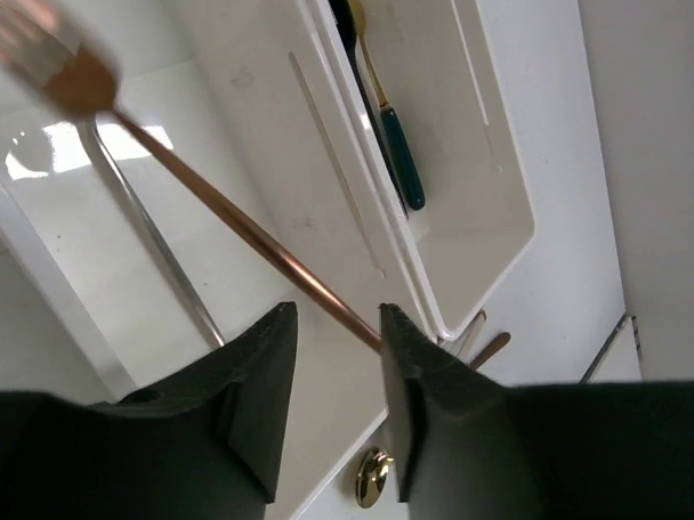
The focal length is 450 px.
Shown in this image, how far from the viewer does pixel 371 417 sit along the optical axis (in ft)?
0.73

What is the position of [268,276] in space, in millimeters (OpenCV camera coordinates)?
(-49, 10, 282)

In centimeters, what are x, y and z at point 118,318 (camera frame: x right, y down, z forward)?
(-11.5, 3.0, 22.5)

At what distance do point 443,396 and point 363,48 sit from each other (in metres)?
0.32

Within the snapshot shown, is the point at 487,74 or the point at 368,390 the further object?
the point at 487,74

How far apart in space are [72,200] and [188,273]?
67mm

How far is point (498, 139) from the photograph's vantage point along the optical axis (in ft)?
1.02

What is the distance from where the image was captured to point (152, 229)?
9.25 inches

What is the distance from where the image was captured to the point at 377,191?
0.717 ft

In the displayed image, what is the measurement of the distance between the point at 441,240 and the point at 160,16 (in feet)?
0.82

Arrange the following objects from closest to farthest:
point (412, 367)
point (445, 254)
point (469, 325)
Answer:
point (412, 367) → point (445, 254) → point (469, 325)

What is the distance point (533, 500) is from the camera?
33mm

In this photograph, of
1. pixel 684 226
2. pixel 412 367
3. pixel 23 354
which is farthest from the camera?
pixel 684 226

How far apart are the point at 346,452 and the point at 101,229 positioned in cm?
16.1

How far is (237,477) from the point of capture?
0.08m

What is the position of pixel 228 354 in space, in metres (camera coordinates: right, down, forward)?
(-0.026, 0.021, 0.097)

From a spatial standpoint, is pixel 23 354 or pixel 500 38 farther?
pixel 500 38

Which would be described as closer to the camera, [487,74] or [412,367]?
[412,367]

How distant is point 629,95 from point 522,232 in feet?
1.40

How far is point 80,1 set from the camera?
0.21 meters

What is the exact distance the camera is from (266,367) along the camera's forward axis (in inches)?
4.22

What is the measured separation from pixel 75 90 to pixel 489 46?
0.777ft

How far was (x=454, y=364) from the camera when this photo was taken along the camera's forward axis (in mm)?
90
